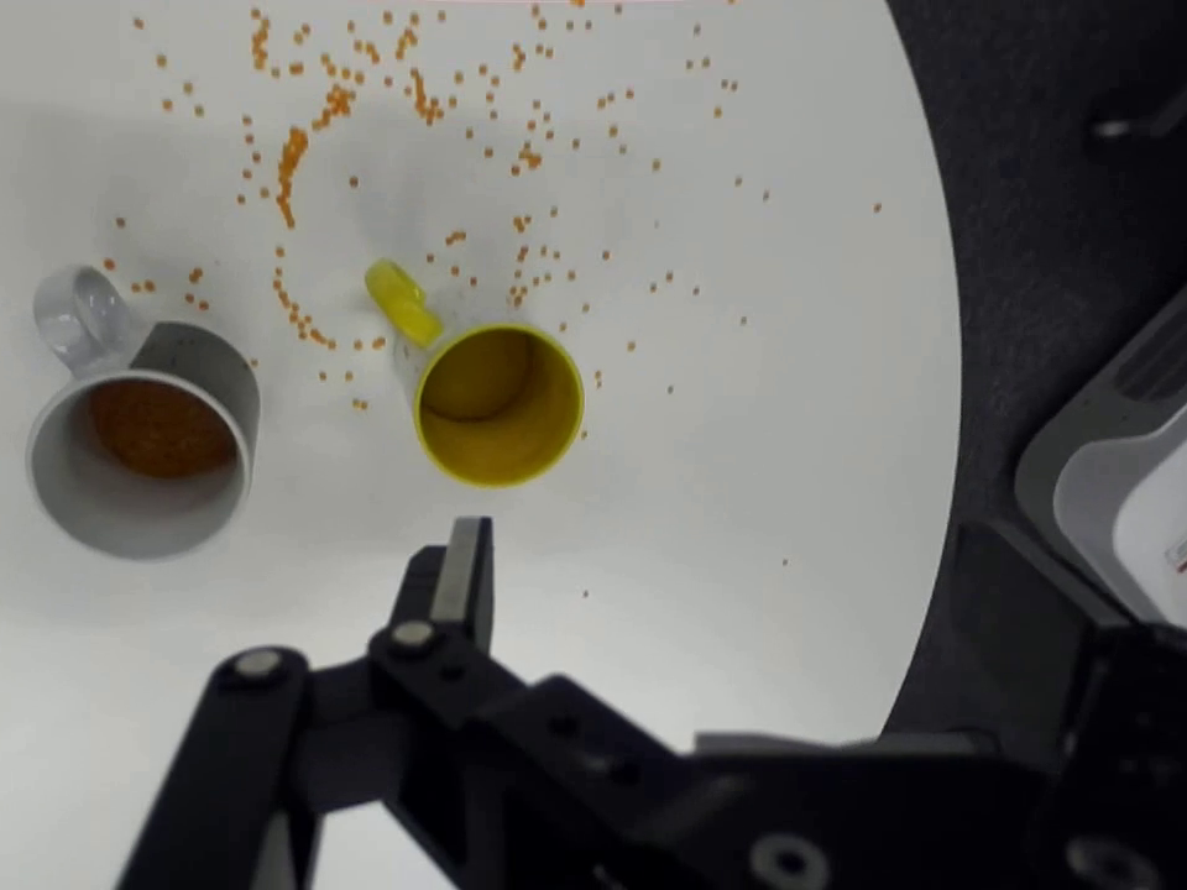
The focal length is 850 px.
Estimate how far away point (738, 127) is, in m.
0.479
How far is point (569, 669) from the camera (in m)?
0.579
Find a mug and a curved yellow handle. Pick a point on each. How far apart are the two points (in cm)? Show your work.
Mug: at (139, 517), depth ≈ 40.6 cm
Curved yellow handle: at (392, 286), depth ≈ 39.4 cm
Difference across the image ≈ 16.5 cm
Depth difference = 40.6 - 39.4 = 1.2 cm
Distance = √(difference across the image² + depth difference²) = √(16.5² + 1.2²) = 16.5 cm
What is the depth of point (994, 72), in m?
1.240
